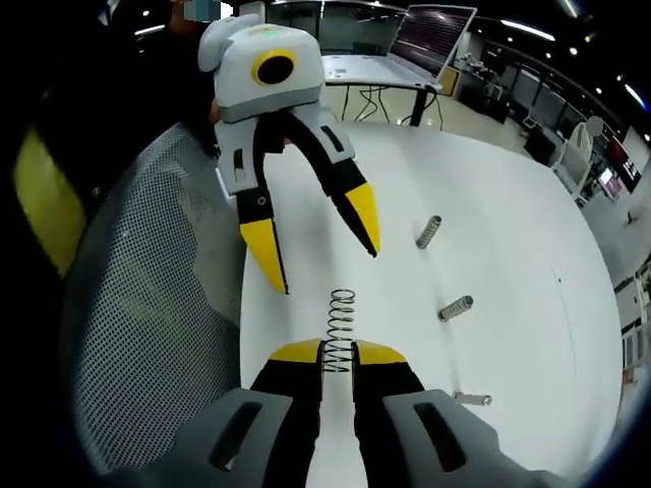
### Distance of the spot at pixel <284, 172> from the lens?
0.356 meters.

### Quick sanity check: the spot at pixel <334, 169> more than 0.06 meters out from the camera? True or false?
True.

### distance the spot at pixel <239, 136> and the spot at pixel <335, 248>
0.184 meters.

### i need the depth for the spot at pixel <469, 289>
0.253 meters.

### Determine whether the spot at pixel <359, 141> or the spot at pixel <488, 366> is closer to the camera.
The spot at pixel <488, 366>.

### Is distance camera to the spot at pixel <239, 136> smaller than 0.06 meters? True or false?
False.

